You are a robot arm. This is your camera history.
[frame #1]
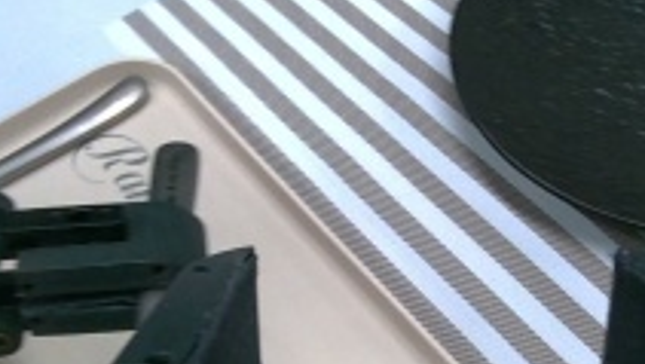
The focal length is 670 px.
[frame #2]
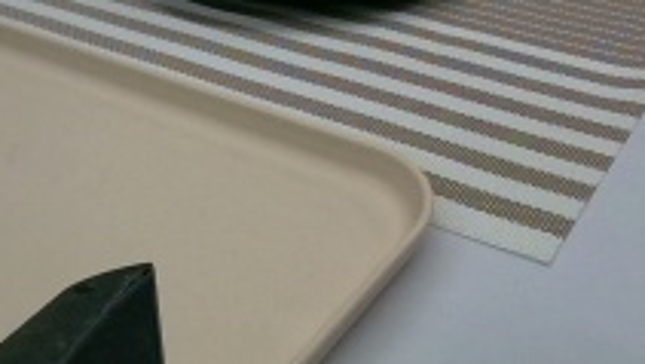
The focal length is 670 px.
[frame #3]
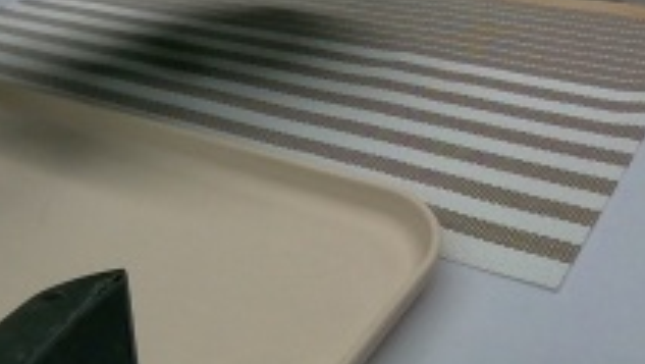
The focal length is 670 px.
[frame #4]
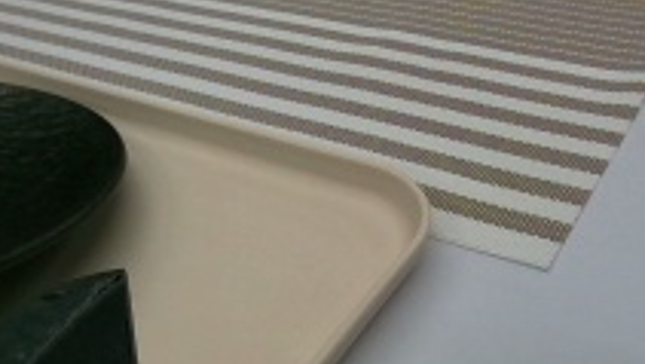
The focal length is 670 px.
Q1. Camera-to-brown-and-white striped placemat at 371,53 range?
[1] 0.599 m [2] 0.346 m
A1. [2] 0.346 m

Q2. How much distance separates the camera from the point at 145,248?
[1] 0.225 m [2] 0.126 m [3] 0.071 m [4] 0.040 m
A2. [1] 0.225 m

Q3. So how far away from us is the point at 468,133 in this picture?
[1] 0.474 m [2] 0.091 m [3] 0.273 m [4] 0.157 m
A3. [3] 0.273 m

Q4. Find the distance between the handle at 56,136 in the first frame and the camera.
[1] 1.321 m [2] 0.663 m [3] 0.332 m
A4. [3] 0.332 m

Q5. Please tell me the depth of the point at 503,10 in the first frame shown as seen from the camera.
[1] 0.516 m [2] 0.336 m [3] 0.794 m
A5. [2] 0.336 m

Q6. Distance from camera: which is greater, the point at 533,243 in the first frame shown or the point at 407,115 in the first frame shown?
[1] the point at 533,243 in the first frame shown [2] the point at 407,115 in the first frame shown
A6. [2] the point at 407,115 in the first frame shown

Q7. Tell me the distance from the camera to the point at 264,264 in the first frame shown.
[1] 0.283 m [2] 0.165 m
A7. [1] 0.283 m

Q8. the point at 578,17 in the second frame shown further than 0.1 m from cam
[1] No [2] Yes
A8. [2] Yes

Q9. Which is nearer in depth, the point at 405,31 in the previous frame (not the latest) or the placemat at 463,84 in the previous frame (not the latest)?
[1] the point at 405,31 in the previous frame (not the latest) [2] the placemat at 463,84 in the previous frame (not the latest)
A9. [2] the placemat at 463,84 in the previous frame (not the latest)

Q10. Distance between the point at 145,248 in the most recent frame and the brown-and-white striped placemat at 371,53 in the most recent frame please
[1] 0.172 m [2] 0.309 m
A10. [1] 0.172 m

